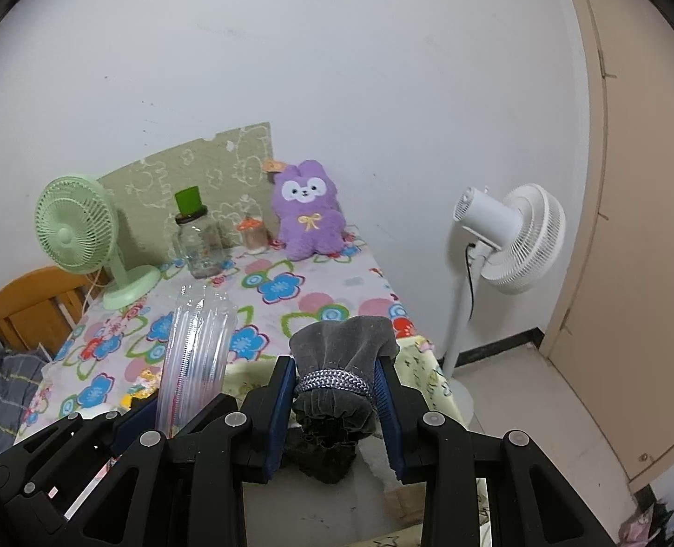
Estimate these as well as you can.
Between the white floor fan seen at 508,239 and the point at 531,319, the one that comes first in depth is the white floor fan seen at 508,239.
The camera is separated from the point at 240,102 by 52.8 centimetres.
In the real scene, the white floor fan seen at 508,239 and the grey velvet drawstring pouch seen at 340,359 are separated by 62.7 centimetres, point to point.
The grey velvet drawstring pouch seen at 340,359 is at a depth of 10.9 centimetres.
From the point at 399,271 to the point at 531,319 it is 76.4 centimetres.
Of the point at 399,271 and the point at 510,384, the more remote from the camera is the point at 510,384.
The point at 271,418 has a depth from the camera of 7.7 centimetres.
